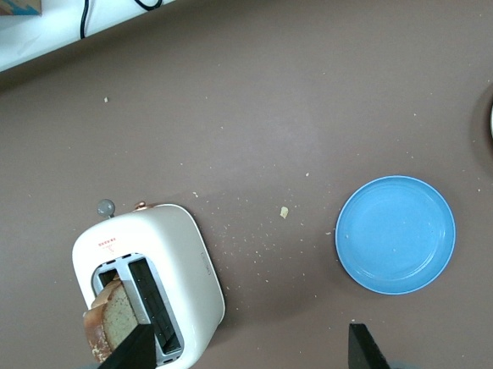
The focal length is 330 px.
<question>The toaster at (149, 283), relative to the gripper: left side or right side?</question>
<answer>left</answer>
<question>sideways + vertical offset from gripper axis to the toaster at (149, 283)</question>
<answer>15.7 centimeters to the left, 6.6 centimeters down</answer>
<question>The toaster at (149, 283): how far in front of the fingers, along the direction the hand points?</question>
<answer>27.1 centimeters</answer>
